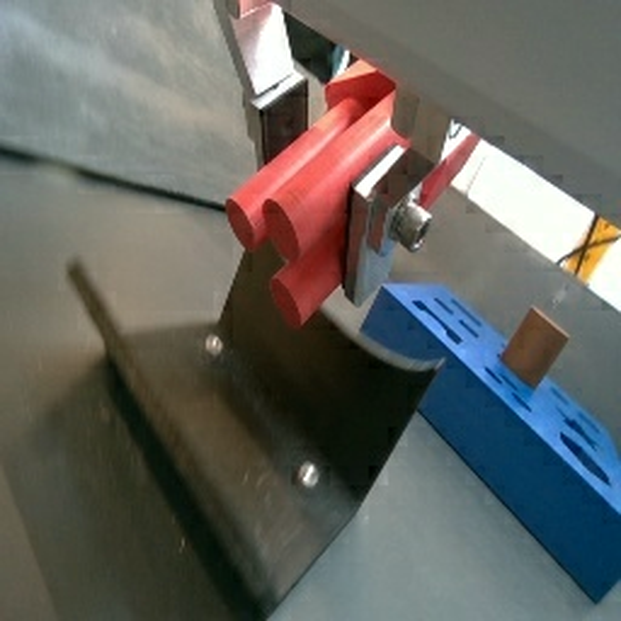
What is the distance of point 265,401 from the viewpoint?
0.687 feet

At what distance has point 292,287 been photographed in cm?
11.9

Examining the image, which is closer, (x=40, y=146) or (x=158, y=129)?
(x=40, y=146)

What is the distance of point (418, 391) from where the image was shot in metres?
0.175

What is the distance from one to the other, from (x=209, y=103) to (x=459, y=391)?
1.102 feet

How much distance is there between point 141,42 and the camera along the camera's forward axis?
34.8 centimetres

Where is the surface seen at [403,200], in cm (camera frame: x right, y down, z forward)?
(2.7, -2.2, 10.2)

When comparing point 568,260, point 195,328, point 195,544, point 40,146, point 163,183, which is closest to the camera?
point 195,544

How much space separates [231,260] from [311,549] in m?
0.221

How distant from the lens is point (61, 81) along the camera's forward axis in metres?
0.283

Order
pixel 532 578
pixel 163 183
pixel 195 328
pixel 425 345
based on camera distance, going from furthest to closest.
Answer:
pixel 163 183
pixel 425 345
pixel 532 578
pixel 195 328

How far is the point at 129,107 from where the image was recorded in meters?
0.329

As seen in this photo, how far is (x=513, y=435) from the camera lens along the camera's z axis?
28.7 cm

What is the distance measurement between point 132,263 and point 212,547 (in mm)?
160

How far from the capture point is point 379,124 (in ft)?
0.379

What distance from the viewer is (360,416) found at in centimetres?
19.1

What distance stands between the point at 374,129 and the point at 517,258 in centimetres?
50.9

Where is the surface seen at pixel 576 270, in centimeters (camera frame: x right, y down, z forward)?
(39.1, -4.3, 53.8)

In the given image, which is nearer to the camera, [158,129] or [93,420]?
[93,420]

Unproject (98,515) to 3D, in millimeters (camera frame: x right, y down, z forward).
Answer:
(-70, 53, 128)

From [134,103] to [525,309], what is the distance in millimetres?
519

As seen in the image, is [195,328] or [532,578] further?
[532,578]

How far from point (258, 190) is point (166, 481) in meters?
0.095
